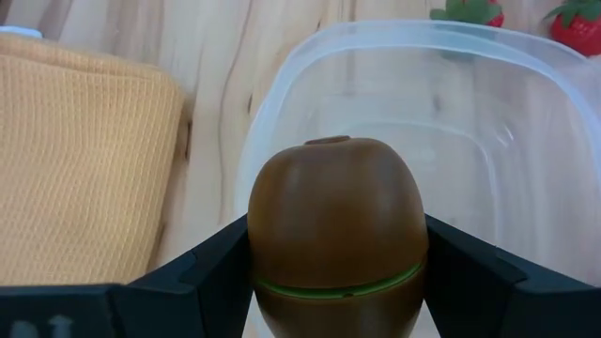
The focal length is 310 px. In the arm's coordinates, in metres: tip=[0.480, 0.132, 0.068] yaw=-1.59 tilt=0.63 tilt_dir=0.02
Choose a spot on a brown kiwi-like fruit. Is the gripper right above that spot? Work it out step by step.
Brown kiwi-like fruit: pixel (335, 225)
Going straight down, the gripper lands at: (331, 225)
Error right in the picture ≈ -0.002 m
Error up in the picture ≈ -0.004 m
Picture right, in the arm's axes = (cos(yaw), sin(yaw)) = (cos(-1.59), sin(-1.59)) = (-0.019, -1.000)
Picture up, in the arm's axes = (-sin(yaw), cos(yaw)) = (1.000, -0.019)
Move = error right * picture right + error up * picture up = -0.002 * (-0.019, -1.000) + (-0.004) * (1.000, -0.019) = (-0.004, 0.002) m
New position = tip + move = (0.480, 0.132) + (-0.004, 0.002) = (0.476, 0.134) m
Distance to move = sqrt((-0.004)^2 + 0.002^2) = 0.004 m
Lined up (within 0.02 m)? 0.004 < 0.02, so yes
